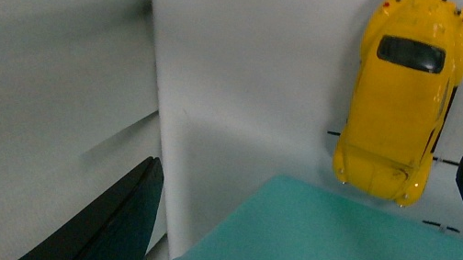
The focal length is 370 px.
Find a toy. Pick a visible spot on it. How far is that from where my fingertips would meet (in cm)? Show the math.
Where the fingertips would meet: at (302, 159), depth ≈ 10.2 cm
Toy: at (404, 94), depth ≈ 15.4 cm
Forward = object depth − fingertip depth = 15.4 − 10.2 = 5.2 cm
Right of the fingertips ≈ 4.7 cm
Down from the fingertips ≈ -1.6 cm
Distance = √(forward² + right² + down²) = √(5.2² + 4.7² + (-1.6)²) = 7.2 cm
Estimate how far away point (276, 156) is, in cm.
24.2
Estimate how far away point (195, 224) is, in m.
0.303
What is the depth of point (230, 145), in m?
0.259
